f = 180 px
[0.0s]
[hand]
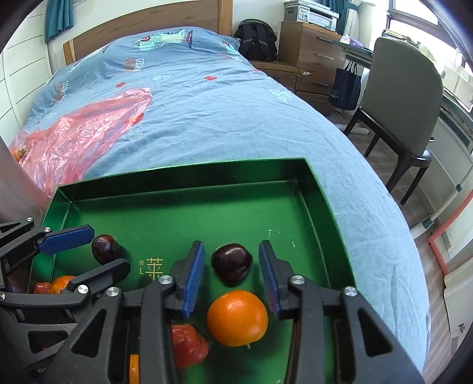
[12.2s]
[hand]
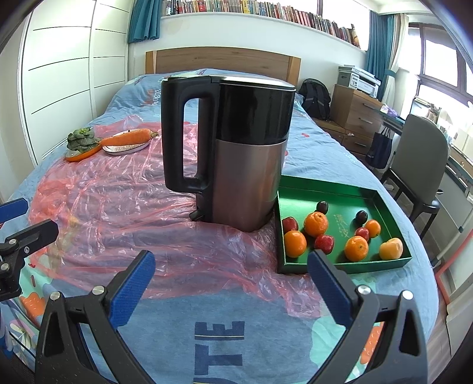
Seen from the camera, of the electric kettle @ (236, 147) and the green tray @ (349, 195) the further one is the green tray.
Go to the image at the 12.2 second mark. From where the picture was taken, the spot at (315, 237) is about 286 millimetres away.
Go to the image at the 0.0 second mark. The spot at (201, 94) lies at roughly 360 millimetres from the camera.
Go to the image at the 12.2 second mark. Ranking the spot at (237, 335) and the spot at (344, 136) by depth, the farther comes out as the spot at (344, 136).
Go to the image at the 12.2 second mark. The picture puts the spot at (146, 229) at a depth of 274 millimetres.
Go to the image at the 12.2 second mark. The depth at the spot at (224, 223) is 295 millimetres.
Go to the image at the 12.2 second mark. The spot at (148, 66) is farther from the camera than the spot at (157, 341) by 1198 millimetres.
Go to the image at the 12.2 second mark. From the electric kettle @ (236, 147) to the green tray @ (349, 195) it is 344 millimetres.
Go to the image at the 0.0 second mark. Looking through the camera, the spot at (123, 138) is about 243 millimetres away.
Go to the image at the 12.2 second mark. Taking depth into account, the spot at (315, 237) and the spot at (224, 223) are 159 millimetres apart.
